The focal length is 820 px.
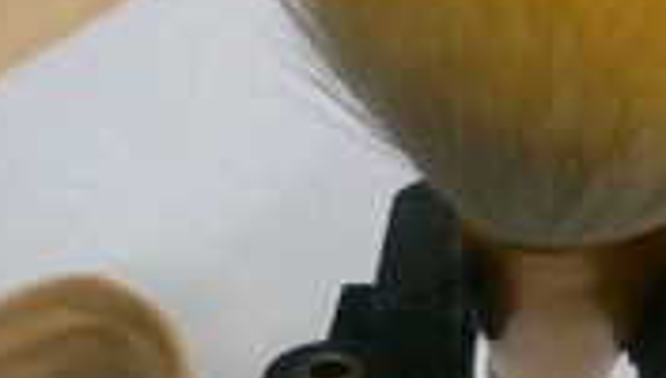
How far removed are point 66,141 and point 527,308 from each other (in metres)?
0.329

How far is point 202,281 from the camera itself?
33.9 cm

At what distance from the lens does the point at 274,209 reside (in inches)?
14.16

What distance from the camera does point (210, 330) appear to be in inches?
12.80

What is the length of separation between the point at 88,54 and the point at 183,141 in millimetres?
74

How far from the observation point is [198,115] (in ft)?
1.284

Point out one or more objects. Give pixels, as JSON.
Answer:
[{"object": "brush", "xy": [577, 1]}]

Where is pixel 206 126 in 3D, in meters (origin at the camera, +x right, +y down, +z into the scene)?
(-0.055, -0.028, 0.387)

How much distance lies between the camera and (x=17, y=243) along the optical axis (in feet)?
1.149

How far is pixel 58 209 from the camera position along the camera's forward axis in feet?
1.182

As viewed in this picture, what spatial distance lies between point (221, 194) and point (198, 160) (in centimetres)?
2.2

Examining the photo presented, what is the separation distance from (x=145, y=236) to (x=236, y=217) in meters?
0.036

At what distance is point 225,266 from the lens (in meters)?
0.343

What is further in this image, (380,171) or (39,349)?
(380,171)

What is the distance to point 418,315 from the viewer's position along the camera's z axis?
77mm

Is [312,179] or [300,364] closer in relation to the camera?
[300,364]

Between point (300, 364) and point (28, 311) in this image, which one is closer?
point (300, 364)

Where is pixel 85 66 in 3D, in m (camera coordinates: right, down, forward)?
(-0.114, -0.058, 0.412)
